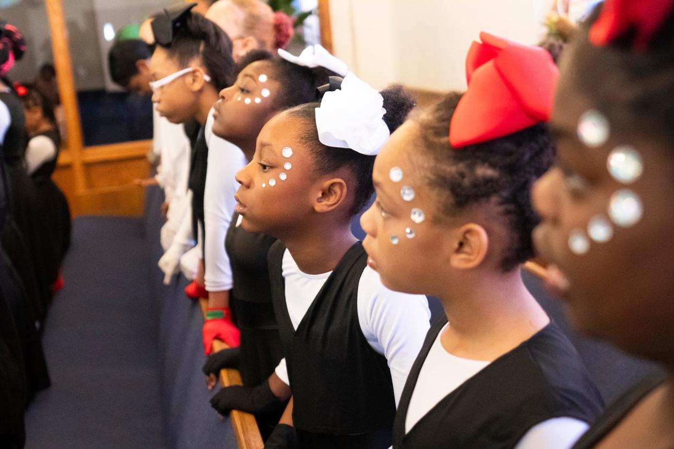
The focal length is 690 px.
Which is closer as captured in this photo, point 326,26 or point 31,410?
point 31,410

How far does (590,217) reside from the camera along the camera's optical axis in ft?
1.49

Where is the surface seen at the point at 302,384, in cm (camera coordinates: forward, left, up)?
(123, 6, -29)

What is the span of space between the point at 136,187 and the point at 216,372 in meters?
3.99

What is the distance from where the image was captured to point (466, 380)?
82 cm

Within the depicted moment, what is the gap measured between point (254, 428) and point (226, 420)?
14 centimetres

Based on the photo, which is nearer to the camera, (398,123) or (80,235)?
(398,123)

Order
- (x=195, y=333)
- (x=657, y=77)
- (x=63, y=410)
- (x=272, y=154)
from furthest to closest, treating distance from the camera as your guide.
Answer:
(x=63, y=410) > (x=195, y=333) > (x=272, y=154) > (x=657, y=77)

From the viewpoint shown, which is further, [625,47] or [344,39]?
[344,39]

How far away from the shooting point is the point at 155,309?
3492 millimetres

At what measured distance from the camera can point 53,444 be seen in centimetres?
233

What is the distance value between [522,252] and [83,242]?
13.9ft

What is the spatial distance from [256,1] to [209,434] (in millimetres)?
1556

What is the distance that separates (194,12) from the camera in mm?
2061

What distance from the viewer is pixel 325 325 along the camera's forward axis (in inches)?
46.4

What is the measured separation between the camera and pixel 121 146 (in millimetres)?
5344

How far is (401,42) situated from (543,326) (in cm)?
403

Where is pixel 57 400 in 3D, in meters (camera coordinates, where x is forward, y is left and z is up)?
(2.63, 1.07, -0.68)

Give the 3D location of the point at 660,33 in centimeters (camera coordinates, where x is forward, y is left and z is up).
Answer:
(42, -20, 12)

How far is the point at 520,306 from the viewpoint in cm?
84

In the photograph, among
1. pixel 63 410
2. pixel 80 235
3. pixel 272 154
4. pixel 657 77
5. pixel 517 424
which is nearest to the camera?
pixel 657 77

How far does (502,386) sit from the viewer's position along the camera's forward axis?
783mm

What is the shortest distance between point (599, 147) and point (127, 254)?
165 inches
